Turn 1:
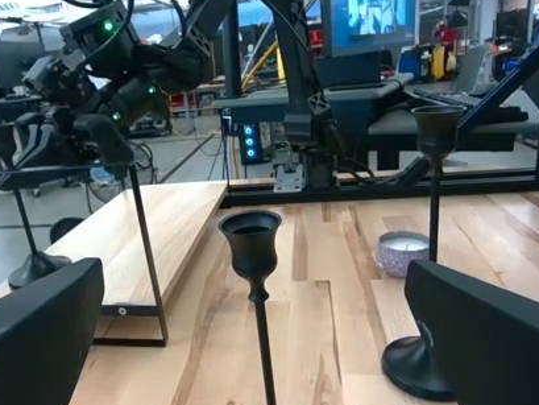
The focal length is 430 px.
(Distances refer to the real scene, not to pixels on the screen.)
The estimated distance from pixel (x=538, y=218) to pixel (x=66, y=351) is 80.9 centimeters.
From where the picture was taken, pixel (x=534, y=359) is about 7.5 centimeters away.
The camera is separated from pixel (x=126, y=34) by 47.1 centimeters.
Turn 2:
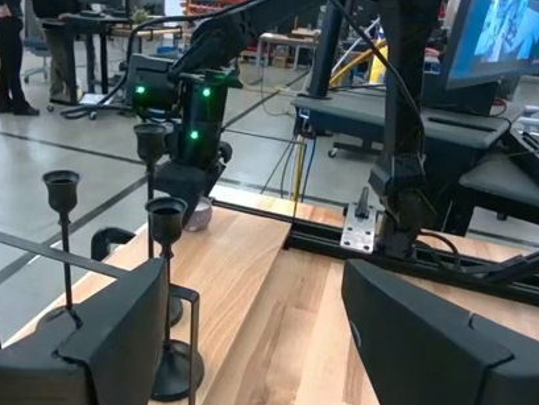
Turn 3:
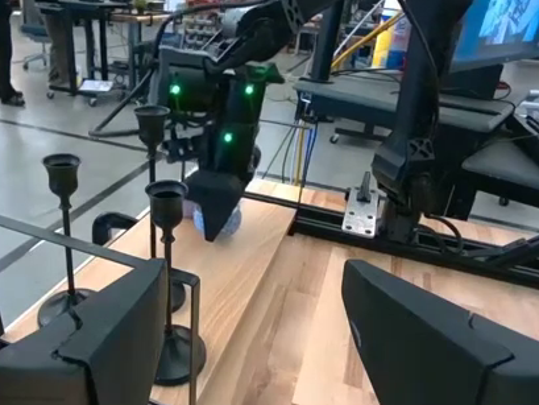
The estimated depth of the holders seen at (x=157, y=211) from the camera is 37.9 centimeters.
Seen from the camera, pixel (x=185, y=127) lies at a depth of 47.8 centimeters.
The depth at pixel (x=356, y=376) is 59.0 centimeters.
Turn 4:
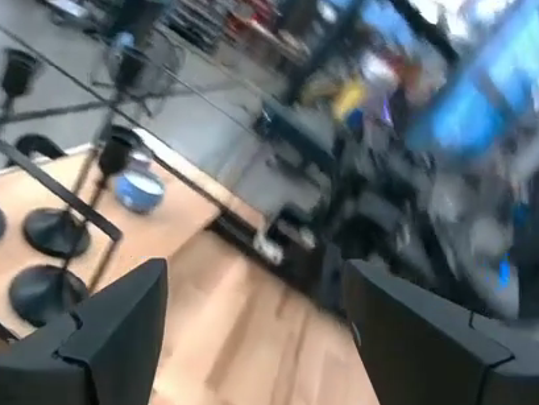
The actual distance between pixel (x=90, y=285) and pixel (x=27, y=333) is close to 9.6 centimeters.
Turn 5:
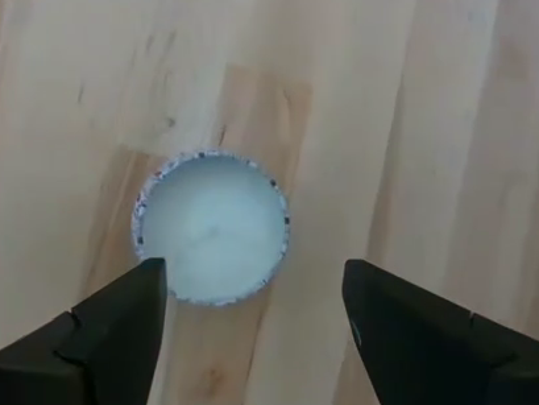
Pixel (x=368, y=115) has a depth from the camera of 26.3 centimeters.
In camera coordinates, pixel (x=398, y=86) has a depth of 26.7 centimeters.
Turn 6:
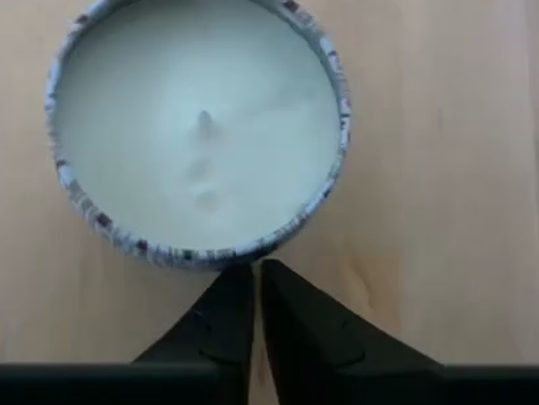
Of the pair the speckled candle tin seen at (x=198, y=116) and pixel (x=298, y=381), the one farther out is the speckled candle tin seen at (x=198, y=116).
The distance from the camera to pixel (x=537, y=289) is 14.8 centimeters.
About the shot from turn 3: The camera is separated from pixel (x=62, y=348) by 5.8 centimeters.
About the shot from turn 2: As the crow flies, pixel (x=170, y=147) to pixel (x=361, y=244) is 43.7 centimeters.
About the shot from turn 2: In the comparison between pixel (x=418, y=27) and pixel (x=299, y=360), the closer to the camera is pixel (x=418, y=27).
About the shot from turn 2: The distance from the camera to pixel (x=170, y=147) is 55.8 centimeters.
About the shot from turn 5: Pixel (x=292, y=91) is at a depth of 24.5 centimeters.
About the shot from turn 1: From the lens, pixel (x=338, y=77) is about 138.6 centimeters away.
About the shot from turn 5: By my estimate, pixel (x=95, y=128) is 21.1 centimeters from the camera.
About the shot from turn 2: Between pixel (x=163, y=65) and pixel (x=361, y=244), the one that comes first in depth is pixel (x=163, y=65).
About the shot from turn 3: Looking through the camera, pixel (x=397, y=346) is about 8.4 centimeters away.
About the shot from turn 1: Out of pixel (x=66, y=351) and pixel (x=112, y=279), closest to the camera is pixel (x=66, y=351).
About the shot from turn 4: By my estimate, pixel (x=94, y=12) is 347.0 centimeters from the camera.
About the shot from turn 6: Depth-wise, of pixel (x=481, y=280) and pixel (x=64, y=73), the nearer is pixel (x=64, y=73).
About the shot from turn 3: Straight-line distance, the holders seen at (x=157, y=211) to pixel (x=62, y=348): 33.0 centimeters.
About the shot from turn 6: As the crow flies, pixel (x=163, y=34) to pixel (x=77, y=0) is 6.4 centimeters.
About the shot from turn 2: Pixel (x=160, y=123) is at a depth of 54.1 centimeters.
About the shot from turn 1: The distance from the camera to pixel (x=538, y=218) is 74.0 centimeters.
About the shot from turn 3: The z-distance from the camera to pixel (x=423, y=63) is 55.7 centimeters.
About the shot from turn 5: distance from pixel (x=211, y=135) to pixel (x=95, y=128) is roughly 6.1 centimeters
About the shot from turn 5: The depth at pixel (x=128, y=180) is 21.9 centimeters.
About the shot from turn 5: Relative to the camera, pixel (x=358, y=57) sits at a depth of 25.7 centimeters.
